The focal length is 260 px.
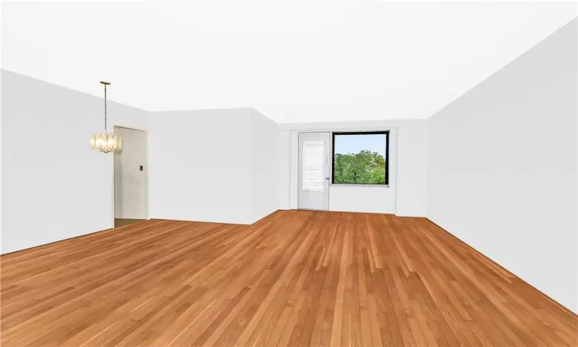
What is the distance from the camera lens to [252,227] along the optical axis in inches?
221

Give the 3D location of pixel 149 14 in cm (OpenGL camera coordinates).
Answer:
(-129, 147, -243)

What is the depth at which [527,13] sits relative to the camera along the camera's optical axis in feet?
7.64

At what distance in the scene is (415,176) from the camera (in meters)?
7.21

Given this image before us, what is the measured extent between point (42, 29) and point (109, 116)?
9.94ft

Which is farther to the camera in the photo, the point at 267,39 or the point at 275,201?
the point at 275,201

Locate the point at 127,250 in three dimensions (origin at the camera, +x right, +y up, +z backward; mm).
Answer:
(-2402, -1152, -3926)

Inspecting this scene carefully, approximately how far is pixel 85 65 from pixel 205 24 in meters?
2.20

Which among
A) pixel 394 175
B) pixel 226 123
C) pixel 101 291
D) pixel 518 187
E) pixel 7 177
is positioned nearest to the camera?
pixel 101 291

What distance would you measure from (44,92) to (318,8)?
15.3 feet

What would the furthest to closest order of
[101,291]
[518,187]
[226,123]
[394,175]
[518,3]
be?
[394,175] → [226,123] → [518,187] → [101,291] → [518,3]

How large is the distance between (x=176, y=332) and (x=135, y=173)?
557 cm

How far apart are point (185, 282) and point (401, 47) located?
11.6 feet

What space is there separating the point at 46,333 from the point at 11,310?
66cm

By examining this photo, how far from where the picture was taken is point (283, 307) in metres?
2.33

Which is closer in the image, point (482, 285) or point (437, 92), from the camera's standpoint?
point (482, 285)

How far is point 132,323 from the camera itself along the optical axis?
2062 mm

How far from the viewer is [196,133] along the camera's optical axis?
624cm

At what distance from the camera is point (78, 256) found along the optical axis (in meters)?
3.67

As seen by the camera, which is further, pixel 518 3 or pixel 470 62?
pixel 470 62

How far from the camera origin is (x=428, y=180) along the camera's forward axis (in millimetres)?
7012

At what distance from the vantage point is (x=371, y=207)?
25.9ft

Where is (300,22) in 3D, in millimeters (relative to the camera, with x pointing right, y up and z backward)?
(115, 1457, -2551)
